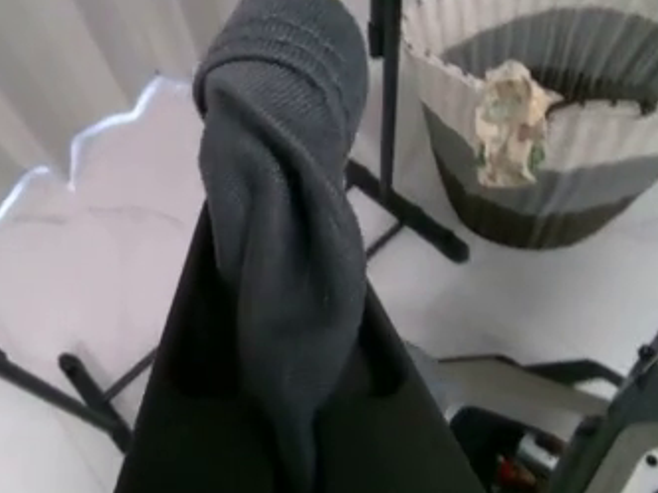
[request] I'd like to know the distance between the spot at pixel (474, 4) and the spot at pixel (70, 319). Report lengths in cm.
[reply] 99.4 centimeters.
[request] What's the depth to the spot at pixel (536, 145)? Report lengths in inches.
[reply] 39.0 inches.
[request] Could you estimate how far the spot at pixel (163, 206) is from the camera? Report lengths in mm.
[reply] 1427 millimeters.
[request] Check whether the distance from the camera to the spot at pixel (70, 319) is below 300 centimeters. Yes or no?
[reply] Yes.
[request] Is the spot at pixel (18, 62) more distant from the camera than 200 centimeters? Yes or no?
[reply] No.
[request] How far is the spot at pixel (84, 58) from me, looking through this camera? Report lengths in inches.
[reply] 52.6 inches.
